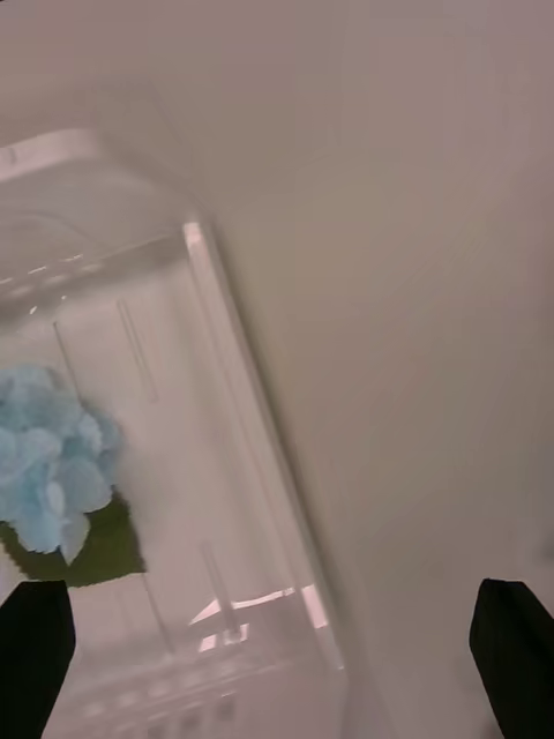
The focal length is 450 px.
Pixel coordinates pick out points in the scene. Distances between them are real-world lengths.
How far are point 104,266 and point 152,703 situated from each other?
0.311m

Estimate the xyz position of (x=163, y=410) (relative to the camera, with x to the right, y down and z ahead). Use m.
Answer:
(-0.080, 0.030, 0.328)

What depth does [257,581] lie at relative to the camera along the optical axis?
333 mm

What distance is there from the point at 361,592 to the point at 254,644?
0.289 ft

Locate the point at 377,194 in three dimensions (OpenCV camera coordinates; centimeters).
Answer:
(7.4, -12.5, 32.1)

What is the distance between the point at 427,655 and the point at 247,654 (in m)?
0.137

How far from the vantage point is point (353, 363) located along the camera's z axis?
32.8 cm

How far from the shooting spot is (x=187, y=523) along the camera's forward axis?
329 millimetres

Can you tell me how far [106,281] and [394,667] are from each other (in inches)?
14.05

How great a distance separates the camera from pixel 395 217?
322 millimetres

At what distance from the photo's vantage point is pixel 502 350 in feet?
1.075

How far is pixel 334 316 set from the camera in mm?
326

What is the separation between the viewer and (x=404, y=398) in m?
0.330

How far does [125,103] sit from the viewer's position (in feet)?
1.042
